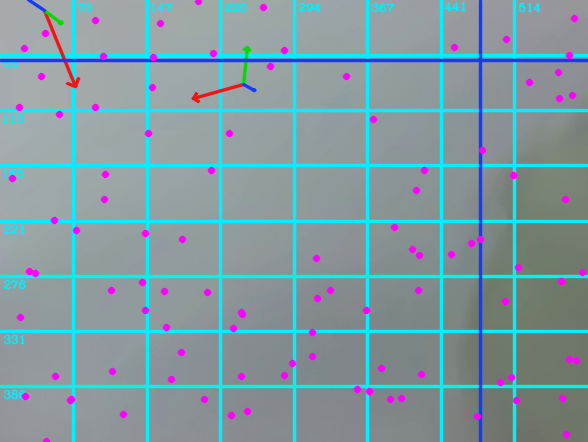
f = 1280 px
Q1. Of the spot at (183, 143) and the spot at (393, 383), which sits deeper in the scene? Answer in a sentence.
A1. The spot at (183, 143) is further.

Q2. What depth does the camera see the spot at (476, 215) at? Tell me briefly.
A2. 46.7 cm, roughly.

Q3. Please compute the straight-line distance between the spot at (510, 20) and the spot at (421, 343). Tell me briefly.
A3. About 16.7 cm.

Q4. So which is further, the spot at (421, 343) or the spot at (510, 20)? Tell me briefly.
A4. Looks like the spot at (510, 20).

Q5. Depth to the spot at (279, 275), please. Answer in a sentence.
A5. I'd say 46.1 cm.

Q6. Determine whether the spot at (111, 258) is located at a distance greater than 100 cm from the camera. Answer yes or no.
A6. No

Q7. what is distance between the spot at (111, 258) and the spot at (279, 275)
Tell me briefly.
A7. Approximately 6.5 cm.

